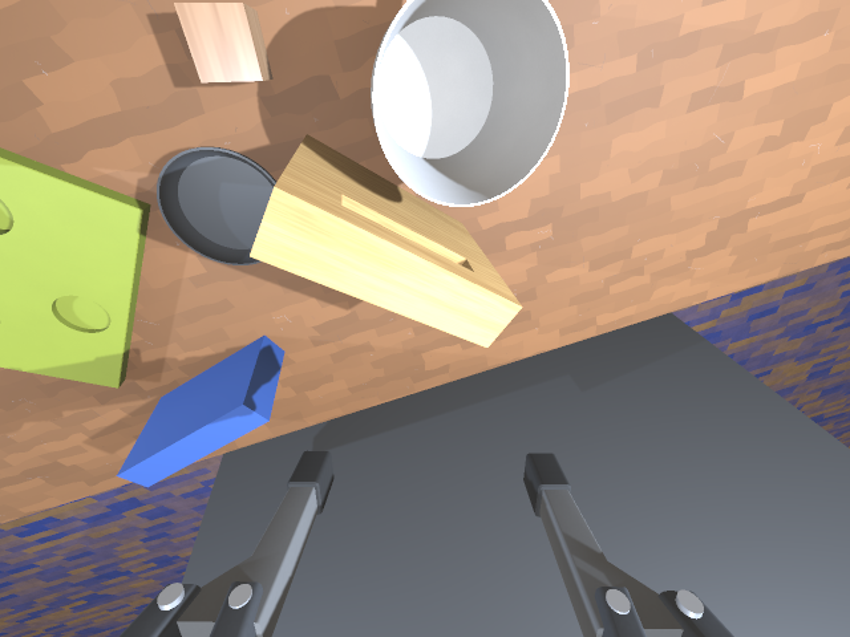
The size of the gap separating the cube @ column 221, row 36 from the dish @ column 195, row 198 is 30 mm.
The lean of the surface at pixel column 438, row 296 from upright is 90°.
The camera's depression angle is 52°.
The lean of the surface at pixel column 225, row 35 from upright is 90°.
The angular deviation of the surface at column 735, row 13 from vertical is 90°.
